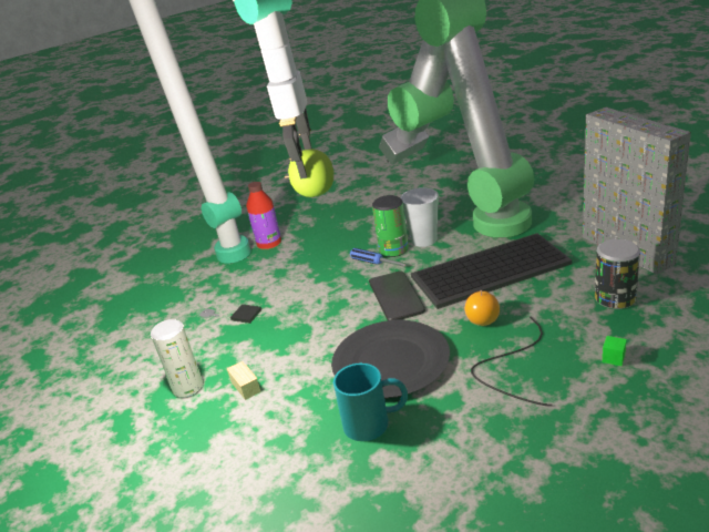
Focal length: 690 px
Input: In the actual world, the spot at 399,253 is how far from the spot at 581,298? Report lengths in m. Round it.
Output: Around 0.4 m
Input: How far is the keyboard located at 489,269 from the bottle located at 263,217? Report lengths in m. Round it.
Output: Around 0.5 m
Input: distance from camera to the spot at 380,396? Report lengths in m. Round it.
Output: Around 1.0 m
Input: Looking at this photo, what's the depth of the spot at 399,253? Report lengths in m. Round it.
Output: Around 1.5 m
